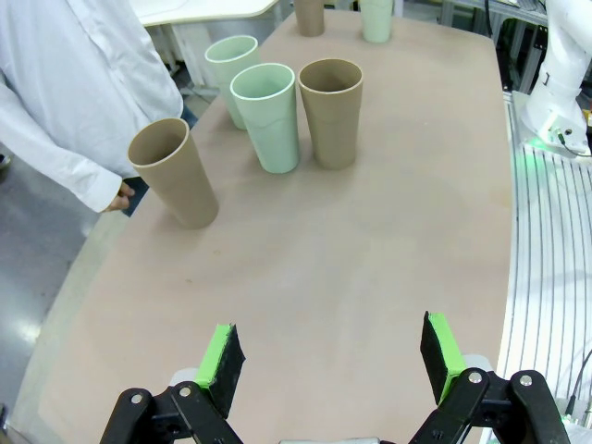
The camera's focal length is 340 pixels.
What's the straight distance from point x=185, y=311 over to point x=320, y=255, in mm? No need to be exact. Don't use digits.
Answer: Two hundred one millimetres
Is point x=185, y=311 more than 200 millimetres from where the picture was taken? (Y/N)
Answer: Y
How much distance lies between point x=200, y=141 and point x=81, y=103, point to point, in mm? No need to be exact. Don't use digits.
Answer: Two hundred sixty-five millimetres
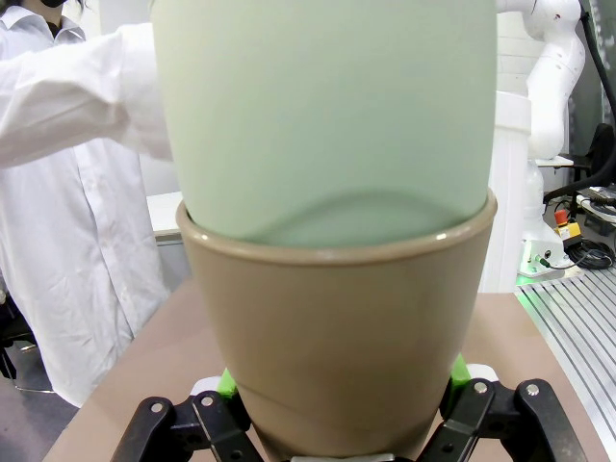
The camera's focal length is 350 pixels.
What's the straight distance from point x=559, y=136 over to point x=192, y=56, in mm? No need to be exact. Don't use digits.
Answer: Seven hundred eighty millimetres
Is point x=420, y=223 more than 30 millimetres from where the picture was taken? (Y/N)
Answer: Y
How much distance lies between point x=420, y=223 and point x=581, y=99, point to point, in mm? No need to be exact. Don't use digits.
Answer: Three thousand nine hundred fourteen millimetres
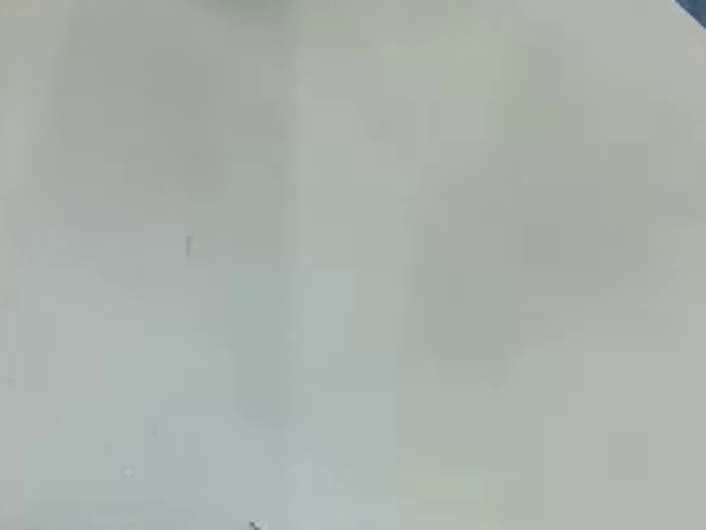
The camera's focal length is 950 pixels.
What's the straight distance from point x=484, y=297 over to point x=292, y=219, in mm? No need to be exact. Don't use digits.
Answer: Sixty-four millimetres
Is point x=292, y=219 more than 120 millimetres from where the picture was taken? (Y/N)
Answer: Y
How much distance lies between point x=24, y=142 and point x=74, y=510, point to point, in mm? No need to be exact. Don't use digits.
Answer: One hundred eleven millimetres
